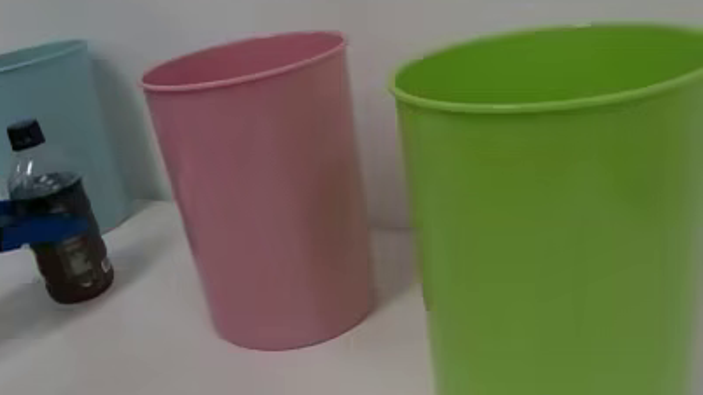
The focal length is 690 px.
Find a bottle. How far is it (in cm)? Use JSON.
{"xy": [39, 179], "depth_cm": 61.9}
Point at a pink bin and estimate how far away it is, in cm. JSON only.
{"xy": [261, 163], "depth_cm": 44.9}
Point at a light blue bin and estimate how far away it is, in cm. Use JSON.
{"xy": [56, 84], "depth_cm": 74.2}
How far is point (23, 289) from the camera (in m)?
0.713
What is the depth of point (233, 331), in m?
0.531
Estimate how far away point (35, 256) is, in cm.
64.9
